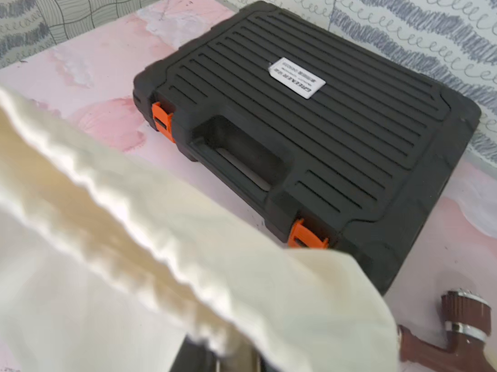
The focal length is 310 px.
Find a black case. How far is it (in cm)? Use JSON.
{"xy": [344, 159], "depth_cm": 32.0}
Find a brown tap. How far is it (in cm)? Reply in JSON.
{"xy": [462, 364], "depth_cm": 26.4}
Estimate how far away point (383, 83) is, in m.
0.390
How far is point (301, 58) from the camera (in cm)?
42.1
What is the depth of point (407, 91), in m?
0.381
